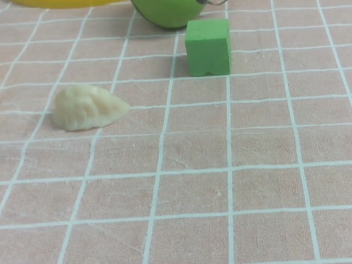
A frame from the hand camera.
What would you say the width of the pale dumpling at column 88, row 108 is? No need to be exact. 32 mm
Need the pale dumpling at column 88, row 108's length. No need to be exact. 55 mm
